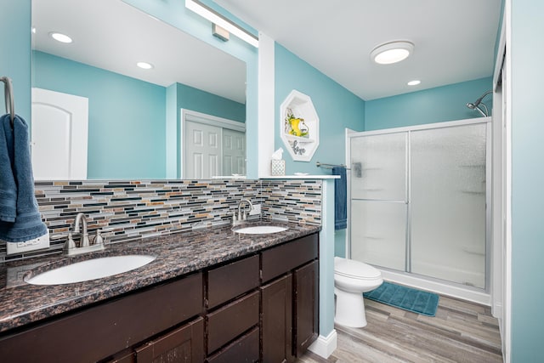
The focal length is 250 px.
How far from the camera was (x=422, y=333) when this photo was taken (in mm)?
1980

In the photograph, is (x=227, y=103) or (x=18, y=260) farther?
(x=227, y=103)

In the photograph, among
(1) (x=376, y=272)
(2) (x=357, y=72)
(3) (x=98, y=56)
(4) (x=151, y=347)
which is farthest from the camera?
(2) (x=357, y=72)

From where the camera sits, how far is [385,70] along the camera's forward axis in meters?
2.76

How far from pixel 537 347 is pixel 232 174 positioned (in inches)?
71.7

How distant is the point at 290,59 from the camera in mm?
2338

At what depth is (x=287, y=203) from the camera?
1.94 m

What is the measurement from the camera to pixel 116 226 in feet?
4.17

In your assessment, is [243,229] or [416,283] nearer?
[243,229]

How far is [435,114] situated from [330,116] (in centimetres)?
147

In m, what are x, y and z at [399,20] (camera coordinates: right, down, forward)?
(0.96, -1.22, 1.91)

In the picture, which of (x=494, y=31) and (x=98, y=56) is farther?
(x=494, y=31)

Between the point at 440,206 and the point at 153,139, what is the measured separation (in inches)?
115

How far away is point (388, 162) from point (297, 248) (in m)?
2.08

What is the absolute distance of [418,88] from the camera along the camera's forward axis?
10.9 feet

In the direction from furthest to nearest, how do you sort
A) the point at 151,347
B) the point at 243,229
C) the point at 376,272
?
the point at 376,272 → the point at 243,229 → the point at 151,347

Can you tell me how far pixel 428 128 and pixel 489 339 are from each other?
2.00 meters

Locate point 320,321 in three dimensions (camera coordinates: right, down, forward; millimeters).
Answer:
(345, 991, 1784)

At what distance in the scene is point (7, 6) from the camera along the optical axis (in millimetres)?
963

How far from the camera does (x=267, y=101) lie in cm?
209

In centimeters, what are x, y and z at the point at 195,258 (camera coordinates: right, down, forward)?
(-31, 31, 104)

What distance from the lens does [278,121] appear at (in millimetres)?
2209

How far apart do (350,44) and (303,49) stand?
0.42 m
